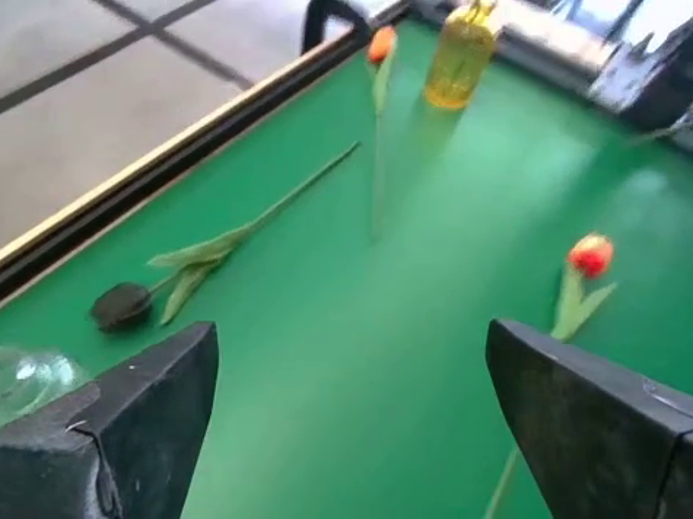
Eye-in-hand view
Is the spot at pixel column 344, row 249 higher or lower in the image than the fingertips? Higher.
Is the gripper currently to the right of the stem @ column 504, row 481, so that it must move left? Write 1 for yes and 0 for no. 0
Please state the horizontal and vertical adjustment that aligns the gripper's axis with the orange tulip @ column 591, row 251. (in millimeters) 257 millimeters right and 89 millimeters down.
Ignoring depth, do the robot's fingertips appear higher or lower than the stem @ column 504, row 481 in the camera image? Higher.
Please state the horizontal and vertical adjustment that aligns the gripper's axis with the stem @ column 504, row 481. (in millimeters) 136 millimeters right and 222 millimeters down.
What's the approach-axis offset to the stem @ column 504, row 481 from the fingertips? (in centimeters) Approx. 18.0 centimeters.
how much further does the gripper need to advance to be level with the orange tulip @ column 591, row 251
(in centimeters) Approx. 32.8 centimeters.
